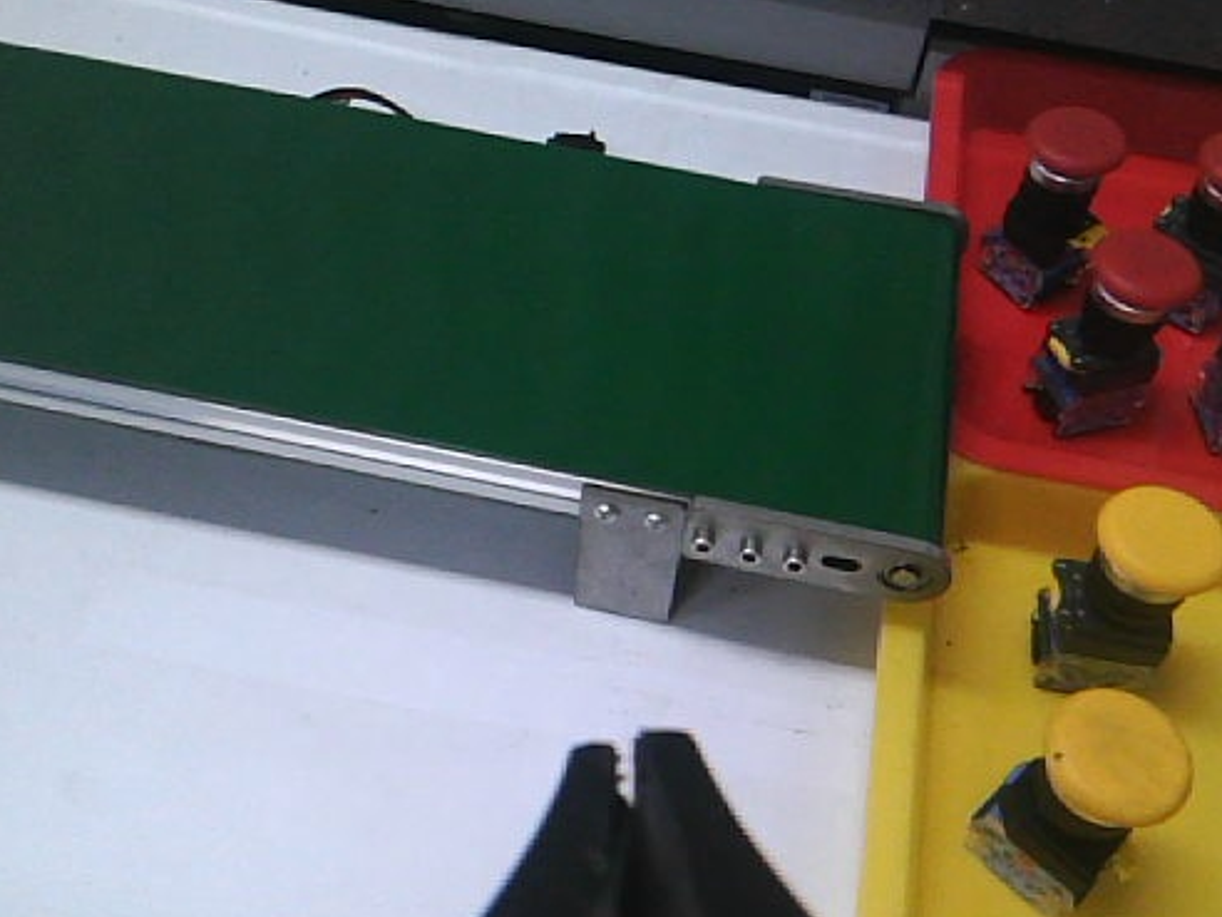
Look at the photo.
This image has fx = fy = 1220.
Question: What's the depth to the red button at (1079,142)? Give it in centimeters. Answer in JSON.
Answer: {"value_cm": 46.9}

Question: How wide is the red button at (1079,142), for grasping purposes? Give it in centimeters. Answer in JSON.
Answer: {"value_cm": 3.5}

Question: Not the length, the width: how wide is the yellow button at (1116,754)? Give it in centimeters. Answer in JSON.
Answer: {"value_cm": 3.7}

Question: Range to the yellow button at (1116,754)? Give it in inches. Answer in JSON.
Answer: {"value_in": 12.6}

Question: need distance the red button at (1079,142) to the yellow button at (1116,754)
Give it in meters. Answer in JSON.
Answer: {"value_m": 0.254}

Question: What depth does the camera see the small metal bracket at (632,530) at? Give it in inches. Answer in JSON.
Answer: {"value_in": 15.1}

